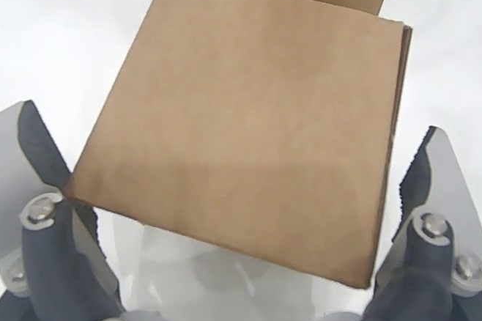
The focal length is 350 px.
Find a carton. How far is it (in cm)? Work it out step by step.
Pixel: (256, 63)
Edges: (137, 34), (397, 113)
Size in the image = sqrt((397 - 137)**2 + (113 - 34)**2) = 272 px
Physical size ~ 8.3 cm
Depth = focal length * physical size / size in the image = 350 * 8.3 / 272 = 10.7 cm
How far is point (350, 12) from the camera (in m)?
0.114
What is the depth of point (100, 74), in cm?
19.6
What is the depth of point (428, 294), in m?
0.069
